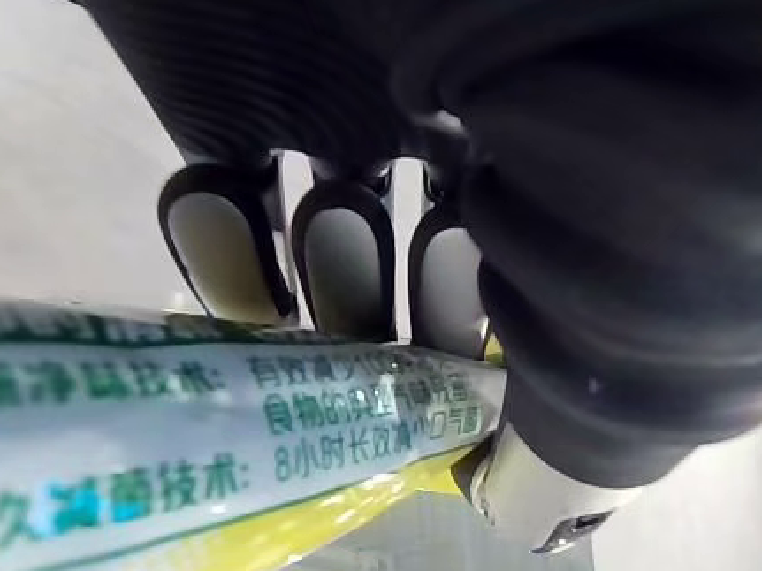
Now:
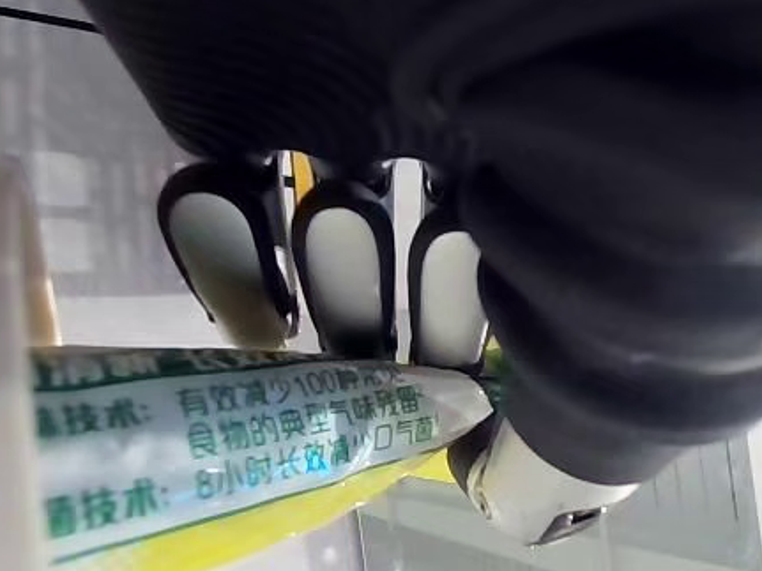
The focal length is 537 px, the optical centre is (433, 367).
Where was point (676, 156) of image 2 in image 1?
on the gripper
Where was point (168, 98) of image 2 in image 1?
on the gripper
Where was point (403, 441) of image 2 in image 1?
moved
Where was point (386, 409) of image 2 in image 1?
moved
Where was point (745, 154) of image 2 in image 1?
on the gripper
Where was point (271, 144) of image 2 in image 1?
on the gripper
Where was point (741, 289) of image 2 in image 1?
on the gripper
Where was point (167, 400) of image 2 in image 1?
moved
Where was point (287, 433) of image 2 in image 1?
moved
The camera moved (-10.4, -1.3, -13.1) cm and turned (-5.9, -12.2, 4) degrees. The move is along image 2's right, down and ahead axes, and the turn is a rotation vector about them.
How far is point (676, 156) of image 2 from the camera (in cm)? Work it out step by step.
In image 1: it moves with the camera, so can't triangulate
Depth by eye ~ 5.8 cm
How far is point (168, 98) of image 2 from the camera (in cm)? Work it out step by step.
In image 1: it moves with the camera, so can't triangulate
Depth by eye ~ 7.5 cm
